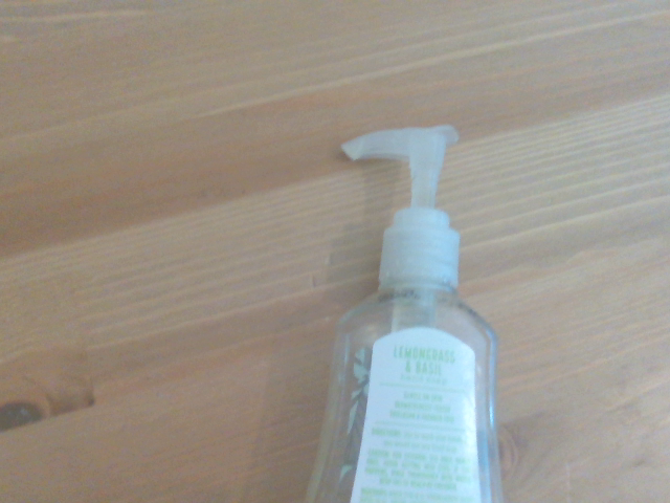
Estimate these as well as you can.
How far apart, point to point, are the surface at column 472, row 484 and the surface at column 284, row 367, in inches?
Looks like 3.0 inches.
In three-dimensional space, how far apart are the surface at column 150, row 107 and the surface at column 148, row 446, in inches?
Around 5.0 inches.
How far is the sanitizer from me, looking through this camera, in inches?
It's 7.7 inches away.
